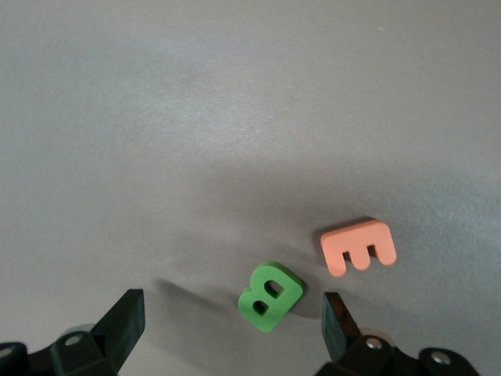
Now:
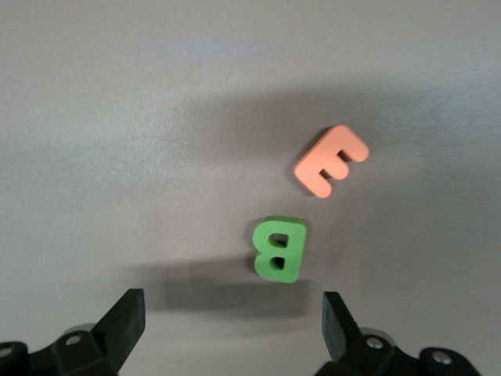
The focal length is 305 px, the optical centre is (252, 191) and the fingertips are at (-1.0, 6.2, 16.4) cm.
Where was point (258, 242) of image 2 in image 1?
[254, 281]
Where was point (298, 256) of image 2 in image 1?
[283, 312]
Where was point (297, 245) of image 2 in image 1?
[287, 302]
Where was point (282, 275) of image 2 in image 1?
[258, 320]
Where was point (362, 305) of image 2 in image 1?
out of view
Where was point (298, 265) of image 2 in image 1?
[278, 320]
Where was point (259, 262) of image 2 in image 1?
[244, 298]
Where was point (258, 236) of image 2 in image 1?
[257, 276]
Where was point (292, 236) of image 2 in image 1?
[286, 292]
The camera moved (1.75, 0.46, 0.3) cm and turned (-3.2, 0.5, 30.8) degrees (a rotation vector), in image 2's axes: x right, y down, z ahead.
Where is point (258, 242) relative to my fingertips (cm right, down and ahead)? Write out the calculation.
Same point in image 1: (254, 281)
Lens distortion: small
Corrected for the turn = (254, 281) rotated by (3.2, -0.5, -30.8) degrees = (292, 251)
Disparity in x = 292 - 258 = 34 px
Pixels from centre = 292 - 252 = 40 px
Depth = (focal length * move right - pixels from centre * move ahead) / disparity = (305 * 1.75 - 40 * 0.3) / 34 = (533.75 - 12) / 34 = 521.75 / 34 = 15.3 cm
Right of the camera = (x - centre x) * depth / focal length = (258 - 252) * 15.3 / 305 = 0.3 cm
Down from the camera = (y - centre y) * depth / focal length = (242 - 191) * 15.3 / 305 = 2.6 cm
Offset = (right, down, depth) - fingertips = (0.3, 2.6, 15.3) - (-1.0, 6.2, 16.4) = (1.3, -3.6, -1.1) cm
Would closing now pinch that exact spot? no
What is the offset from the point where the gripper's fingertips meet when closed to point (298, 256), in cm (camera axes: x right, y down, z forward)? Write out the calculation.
Same point in image 1: (283, 312)
Lens distortion: small
Corrected for the turn = (283, 312) rotated by (3.2, -0.5, -30.8) degrees = (332, 262)
Disparity in x = 332 - 298 = 34 px
Pixels from centre = 332 - 252 = 80 px
Depth = (focal length * move right - pixels from centre * move ahead) / disparity = (305 * 1.75 - 80 * 0.3) / 34 = (533.75 - 24) / 34 = 509.75 / 34 = 15.0 cm
Right of the camera = (x - centre x) * depth / focal length = (298 - 252) * 15.0 / 305 = 2.3 cm
Down from the camera = (y - centre y) * depth / focal length = (256 - 191) * 15.0 / 305 = 3.2 cm
Offset = (right, down, depth) - fingertips = (2.3, 3.2, 15.0) - (-1.0, 6.2, 16.4) = (3.3, -3.0, -1.4) cm
Would closing now pinch that exact spot? no
